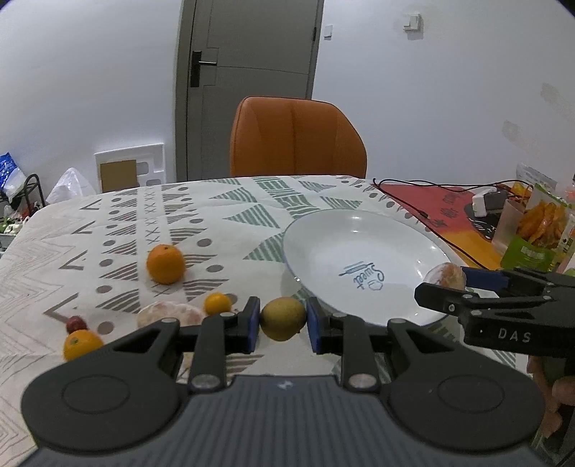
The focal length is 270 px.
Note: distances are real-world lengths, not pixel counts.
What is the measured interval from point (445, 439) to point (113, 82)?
1.771 meters

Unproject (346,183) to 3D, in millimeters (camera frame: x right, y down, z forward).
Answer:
(133, -122, 561)

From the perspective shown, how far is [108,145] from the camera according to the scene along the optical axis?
51.10 inches

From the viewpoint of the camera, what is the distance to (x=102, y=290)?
0.226 meters

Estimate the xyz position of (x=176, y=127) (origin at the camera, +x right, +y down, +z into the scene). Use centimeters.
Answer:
(-65.7, -68.4, 143.1)

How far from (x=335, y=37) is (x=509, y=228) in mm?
1506

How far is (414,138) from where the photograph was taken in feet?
3.188

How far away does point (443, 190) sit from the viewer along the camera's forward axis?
0.674 meters

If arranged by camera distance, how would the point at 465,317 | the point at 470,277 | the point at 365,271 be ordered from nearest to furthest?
the point at 465,317 < the point at 470,277 < the point at 365,271

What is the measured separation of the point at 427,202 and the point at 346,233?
34.1cm

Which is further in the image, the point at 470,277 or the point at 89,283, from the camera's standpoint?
the point at 89,283

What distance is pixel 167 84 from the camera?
1.269m

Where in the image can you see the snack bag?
(543,219)

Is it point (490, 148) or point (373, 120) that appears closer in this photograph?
point (490, 148)

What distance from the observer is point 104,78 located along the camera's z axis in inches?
42.15

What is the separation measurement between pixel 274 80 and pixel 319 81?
0.292 meters

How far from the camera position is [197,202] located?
408 millimetres

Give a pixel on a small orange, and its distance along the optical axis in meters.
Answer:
(81, 344), 0.147 meters

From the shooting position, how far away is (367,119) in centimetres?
121.5

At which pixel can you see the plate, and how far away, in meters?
(323, 237), 0.333 meters
